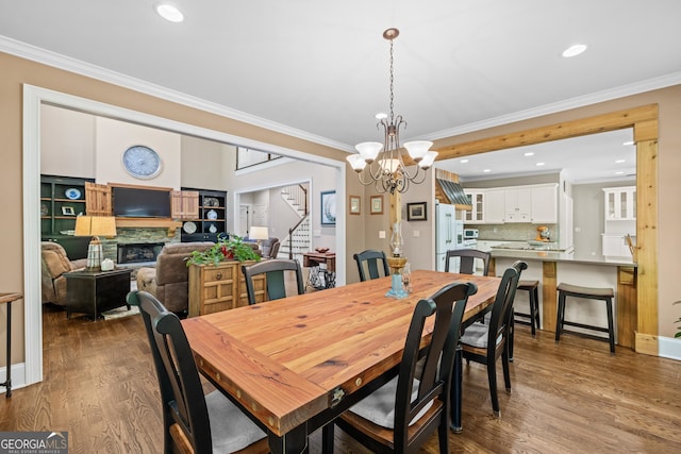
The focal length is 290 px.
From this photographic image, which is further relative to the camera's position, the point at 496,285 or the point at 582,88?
the point at 582,88

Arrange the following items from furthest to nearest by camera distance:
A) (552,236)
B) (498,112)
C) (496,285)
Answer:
(552,236), (498,112), (496,285)

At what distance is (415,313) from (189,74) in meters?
2.84

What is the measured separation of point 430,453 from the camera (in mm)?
1586

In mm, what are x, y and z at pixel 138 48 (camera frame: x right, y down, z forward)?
(-1562, -1384, 2229)

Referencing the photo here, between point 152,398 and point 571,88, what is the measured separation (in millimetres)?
4586

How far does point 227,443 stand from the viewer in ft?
3.43

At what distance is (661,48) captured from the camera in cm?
222

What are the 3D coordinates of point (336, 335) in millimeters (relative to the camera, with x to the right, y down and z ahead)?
(-17, 506, 1341)

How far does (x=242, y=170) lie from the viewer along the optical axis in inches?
364

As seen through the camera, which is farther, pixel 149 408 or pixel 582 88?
pixel 582 88

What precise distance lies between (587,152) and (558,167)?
50.0 inches

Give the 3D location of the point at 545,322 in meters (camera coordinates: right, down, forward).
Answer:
(2.48, 1.16, 3.49)

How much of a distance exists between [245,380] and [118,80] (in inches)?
119

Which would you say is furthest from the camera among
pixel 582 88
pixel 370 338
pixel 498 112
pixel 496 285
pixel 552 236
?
pixel 552 236

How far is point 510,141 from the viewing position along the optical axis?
3598 mm

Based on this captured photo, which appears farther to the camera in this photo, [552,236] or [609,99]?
[552,236]

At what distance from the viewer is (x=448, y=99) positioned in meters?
3.10

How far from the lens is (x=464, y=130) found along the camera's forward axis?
3977 millimetres

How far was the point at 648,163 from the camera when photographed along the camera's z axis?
2.79 meters

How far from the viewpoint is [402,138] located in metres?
4.51

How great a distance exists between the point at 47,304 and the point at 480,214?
8.80 m

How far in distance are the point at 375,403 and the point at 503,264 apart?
331 centimetres
